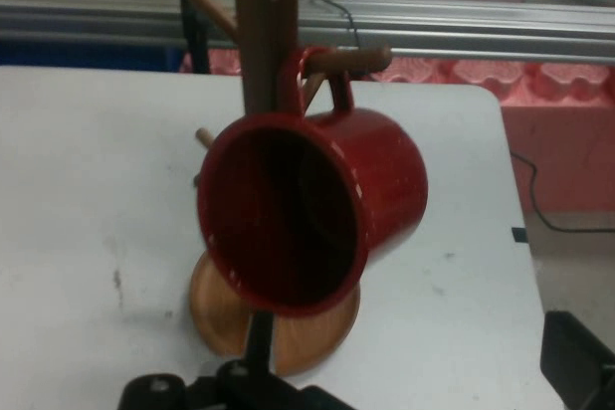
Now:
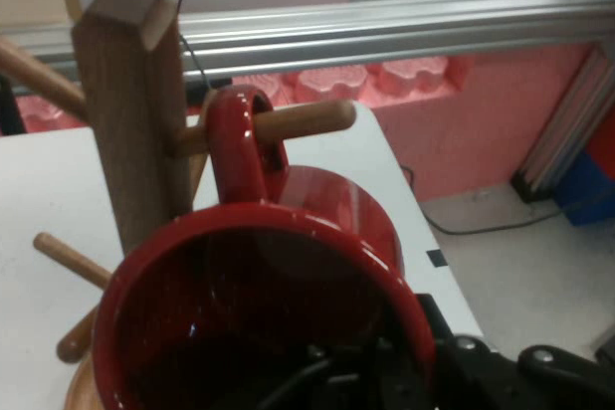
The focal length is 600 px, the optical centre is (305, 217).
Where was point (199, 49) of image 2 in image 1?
[361, 27]
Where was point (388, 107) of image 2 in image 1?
[537, 108]
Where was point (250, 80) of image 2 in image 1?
[407, 63]
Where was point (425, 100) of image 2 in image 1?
[577, 107]
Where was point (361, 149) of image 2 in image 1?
[478, 132]
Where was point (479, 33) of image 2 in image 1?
out of view
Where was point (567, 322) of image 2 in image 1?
out of view
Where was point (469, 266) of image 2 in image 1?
[594, 284]
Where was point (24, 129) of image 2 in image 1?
[209, 73]
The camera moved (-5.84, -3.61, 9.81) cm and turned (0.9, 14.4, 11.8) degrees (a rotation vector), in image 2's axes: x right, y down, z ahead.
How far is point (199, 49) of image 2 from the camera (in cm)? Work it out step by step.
In image 1: (361, 27)
Lens distortion: small
Corrected for the turn = (361, 27) rotated by (-0.9, -14.4, -11.8) degrees = (171, 42)
Disparity in x = 171 − 199 = -28 px
Pixels from centre = 171 − 305 = -134 px
Depth = (focal length × move right − pixels from centre × move ahead) ÷ disparity = (600 × (-5.84) − (-134) × 9.81) ÷ (-28) = (-3504 − (-1314.54)) ÷ (-28) = -2189.46 ÷ (-28) = 78.2 cm
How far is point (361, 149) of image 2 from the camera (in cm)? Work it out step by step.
In image 1: (478, 132)
Lens distortion: small
Corrected for the turn = (478, 132) rotated by (-0.9, -14.4, -11.8) degrees = (304, 127)
Disparity in x = 304 − 361 = -57 px
Pixels from centre = 304 − 305 = -1 px
Depth = (focal length × move right − pixels from centre × move ahead) ÷ disparity = (600 × (-5.84) − (-1) × 9.81) ÷ (-57) = (-3504 − (-9.81)) ÷ (-57) = -3494.19 ÷ (-57) = 61.3 cm
